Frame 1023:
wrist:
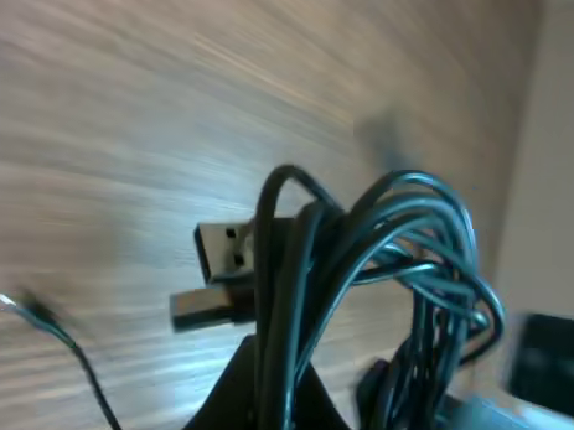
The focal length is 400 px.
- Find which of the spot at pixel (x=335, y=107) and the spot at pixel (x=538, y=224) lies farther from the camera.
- From the camera's viewpoint, the farther of the spot at pixel (x=335, y=107) and the spot at pixel (x=538, y=224) is the spot at pixel (x=538, y=224).
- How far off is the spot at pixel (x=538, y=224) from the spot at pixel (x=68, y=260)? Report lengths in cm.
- The real-world distance between the spot at pixel (x=68, y=260) and the spot at pixel (x=538, y=224) is approximately 76.9 centimetres.
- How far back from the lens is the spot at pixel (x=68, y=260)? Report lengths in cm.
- The z-distance from the camera to the spot at pixel (x=68, y=260) is 20.3 centimetres.
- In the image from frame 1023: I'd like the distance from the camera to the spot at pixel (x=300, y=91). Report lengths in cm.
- Along the camera's viewing axis, the spot at pixel (x=300, y=91) is 31.1 centimetres out.
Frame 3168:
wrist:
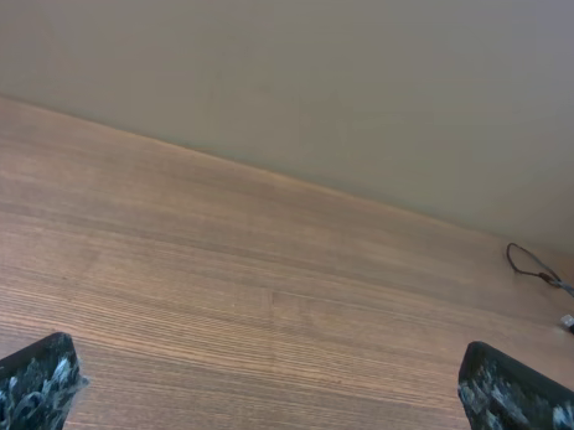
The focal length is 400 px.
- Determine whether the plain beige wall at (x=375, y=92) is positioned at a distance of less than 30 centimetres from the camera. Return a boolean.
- False
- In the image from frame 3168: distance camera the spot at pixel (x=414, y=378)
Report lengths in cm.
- From where the picture was taken, the spot at pixel (x=414, y=378) is about 35.7 centimetres away.
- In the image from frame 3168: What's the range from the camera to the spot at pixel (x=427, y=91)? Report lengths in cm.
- The z-distance from the camera to the spot at pixel (x=427, y=91) is 59.7 centimetres.
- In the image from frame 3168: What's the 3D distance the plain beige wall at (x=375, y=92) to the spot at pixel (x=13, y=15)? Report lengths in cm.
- A straight line from the plain beige wall at (x=375, y=92) to the spot at pixel (x=13, y=15) would be 49.6 centimetres long.
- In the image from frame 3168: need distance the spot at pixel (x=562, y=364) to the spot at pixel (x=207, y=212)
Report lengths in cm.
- Taking depth into account, the spot at pixel (x=562, y=364) and the spot at pixel (x=207, y=212) are 43.5 centimetres apart.
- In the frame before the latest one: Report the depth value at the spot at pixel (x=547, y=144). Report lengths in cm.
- The spot at pixel (x=547, y=144) lies at roughly 72.7 centimetres from the camera.
